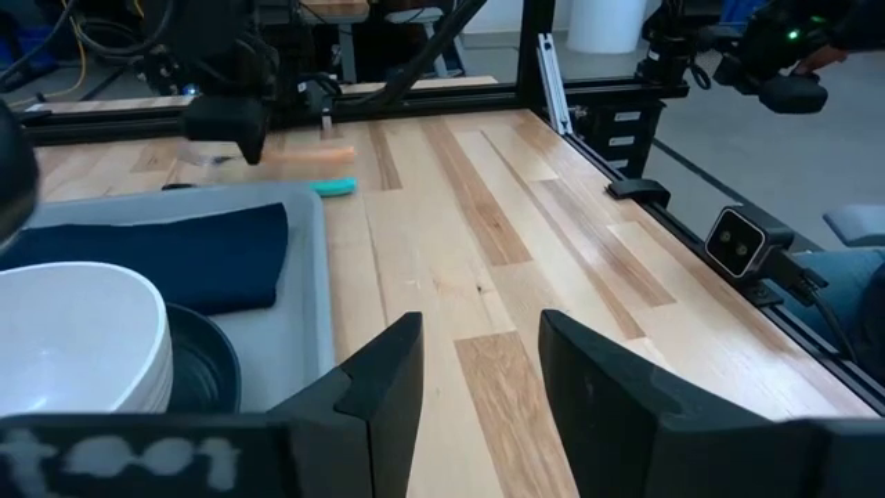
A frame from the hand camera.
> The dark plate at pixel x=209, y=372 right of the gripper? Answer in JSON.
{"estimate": false}
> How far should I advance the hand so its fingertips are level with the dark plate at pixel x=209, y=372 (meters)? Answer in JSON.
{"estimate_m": 0.131}
